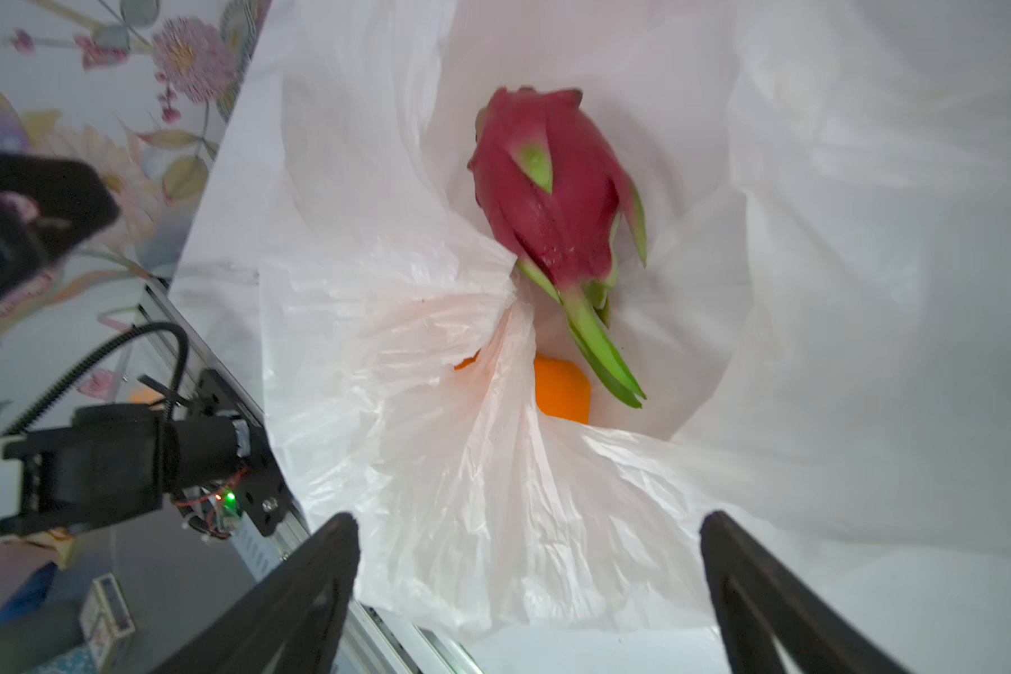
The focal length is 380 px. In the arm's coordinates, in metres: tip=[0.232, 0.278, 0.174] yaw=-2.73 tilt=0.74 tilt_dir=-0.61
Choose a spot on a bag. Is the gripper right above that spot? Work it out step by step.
Bag: at (844, 326)
Where the gripper would land: (589, 473)
Error right in the picture ≈ 0.115 m
Error up in the picture ≈ 0.060 m
Picture right, in the arm's axes = (cos(yaw), sin(yaw)) = (cos(-2.73), sin(-2.73)) = (-0.916, -0.400)
Picture up, in the arm's axes = (-sin(yaw), cos(yaw)) = (0.400, -0.916)
Move = error right × picture right + error up × picture up = 0.115 × (-0.916, -0.400) + 0.060 × (0.400, -0.916) = (-0.081, -0.101) m
Target = tip + move = (0.232, 0.278) + (-0.081, -0.101) = (0.151, 0.177) m
Distance to move = √((-0.081)² + (-0.101)²) = 0.129 m
Lined up (within 0.02 m)? 0.129 ≥ 0.02, so no
